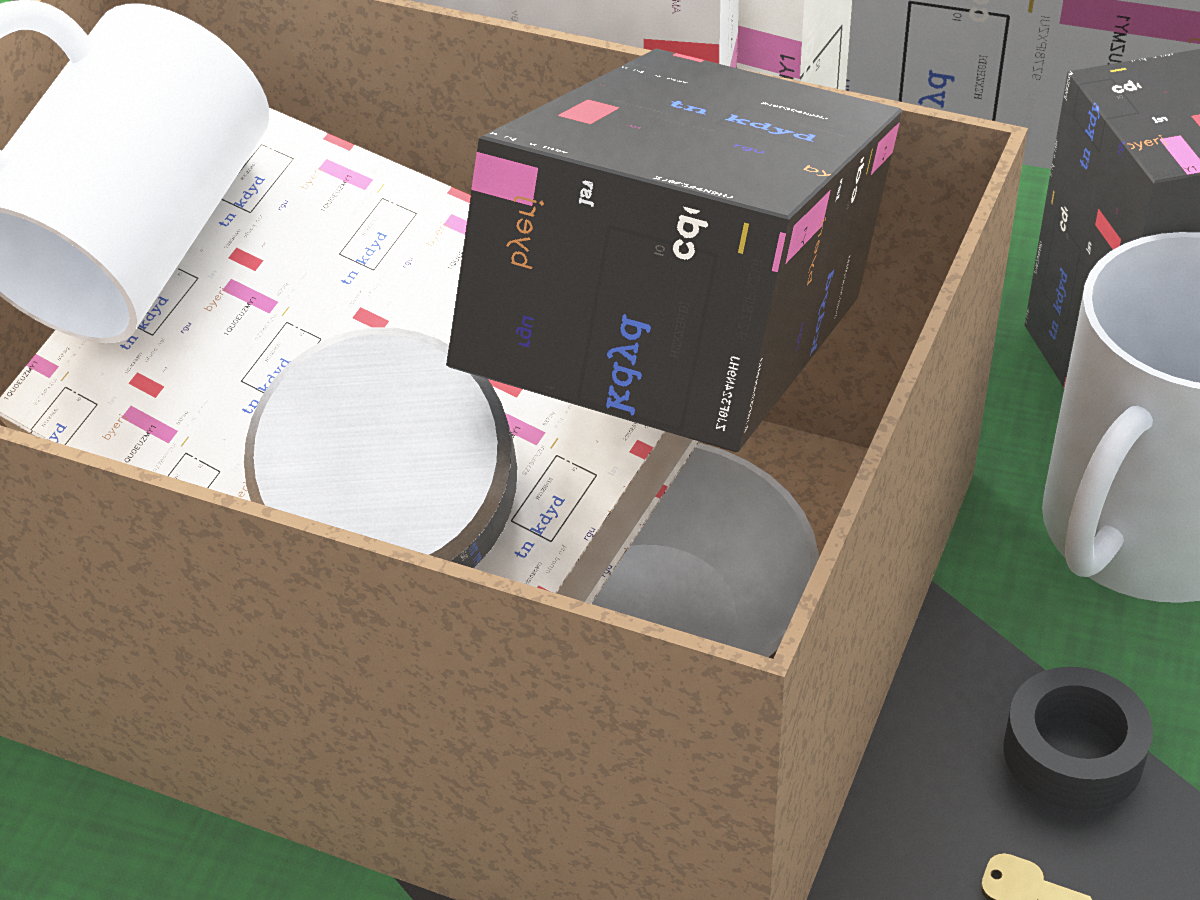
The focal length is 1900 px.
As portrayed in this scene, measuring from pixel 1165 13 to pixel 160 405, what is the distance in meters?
0.721

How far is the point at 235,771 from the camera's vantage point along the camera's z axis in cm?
64.2

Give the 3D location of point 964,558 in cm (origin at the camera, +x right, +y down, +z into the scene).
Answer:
(14.3, 4.3, 74.5)

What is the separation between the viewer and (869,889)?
0.639 meters

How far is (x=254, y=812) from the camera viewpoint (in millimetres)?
656

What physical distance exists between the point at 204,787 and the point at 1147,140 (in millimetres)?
418

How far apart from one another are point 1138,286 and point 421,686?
33.2 centimetres

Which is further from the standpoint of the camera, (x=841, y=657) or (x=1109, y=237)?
(x=1109, y=237)

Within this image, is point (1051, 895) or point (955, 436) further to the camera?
point (955, 436)

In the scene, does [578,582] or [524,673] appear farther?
[578,582]

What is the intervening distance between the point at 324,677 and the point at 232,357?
15.3 cm

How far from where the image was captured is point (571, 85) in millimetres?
719

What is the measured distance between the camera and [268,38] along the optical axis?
2.509ft

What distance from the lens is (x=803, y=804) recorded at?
0.576 m

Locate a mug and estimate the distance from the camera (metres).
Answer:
(1133, 425), 0.659 metres

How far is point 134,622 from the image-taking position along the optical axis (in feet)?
1.975

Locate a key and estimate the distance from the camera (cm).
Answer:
[1021,882], 63.6 cm

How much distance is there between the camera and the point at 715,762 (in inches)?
20.74

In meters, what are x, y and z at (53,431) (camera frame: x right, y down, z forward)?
(-0.196, -0.007, 0.682)
